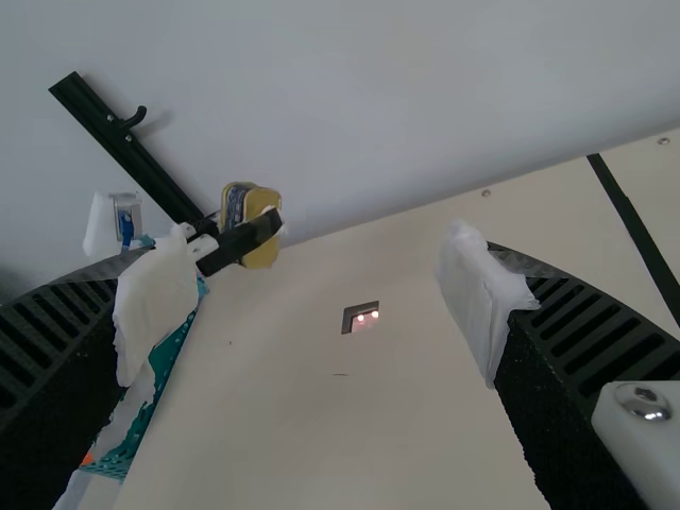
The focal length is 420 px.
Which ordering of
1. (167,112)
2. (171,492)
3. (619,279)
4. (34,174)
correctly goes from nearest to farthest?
(619,279) < (171,492) < (167,112) < (34,174)

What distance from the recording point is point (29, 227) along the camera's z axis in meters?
0.992

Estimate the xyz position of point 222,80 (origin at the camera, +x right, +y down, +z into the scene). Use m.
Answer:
(-0.199, -0.293, 0.698)

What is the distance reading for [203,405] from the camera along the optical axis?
693 millimetres

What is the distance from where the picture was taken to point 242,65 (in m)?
0.677

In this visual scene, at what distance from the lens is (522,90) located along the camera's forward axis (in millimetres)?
655

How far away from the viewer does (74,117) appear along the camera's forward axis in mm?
729

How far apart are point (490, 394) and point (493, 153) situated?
43.4cm

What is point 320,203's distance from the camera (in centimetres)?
85.8

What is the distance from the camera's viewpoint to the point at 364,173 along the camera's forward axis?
0.796 metres

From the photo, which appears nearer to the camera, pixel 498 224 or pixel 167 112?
pixel 498 224

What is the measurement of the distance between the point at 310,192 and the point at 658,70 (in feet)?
1.966

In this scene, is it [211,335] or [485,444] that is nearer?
[485,444]

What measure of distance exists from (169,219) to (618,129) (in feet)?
2.882

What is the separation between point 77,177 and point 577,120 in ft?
3.167

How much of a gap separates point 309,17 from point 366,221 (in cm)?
39.6

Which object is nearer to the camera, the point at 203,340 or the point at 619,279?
the point at 619,279

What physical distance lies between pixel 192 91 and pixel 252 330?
17.05 inches

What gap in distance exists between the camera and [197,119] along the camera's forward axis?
754 millimetres

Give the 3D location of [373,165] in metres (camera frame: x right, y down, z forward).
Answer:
(0.061, -0.167, 0.781)

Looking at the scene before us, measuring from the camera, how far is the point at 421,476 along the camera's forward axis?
1.517ft

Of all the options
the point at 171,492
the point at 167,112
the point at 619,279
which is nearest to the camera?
the point at 619,279

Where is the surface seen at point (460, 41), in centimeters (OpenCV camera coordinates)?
(17.8, -31.7, 61.7)
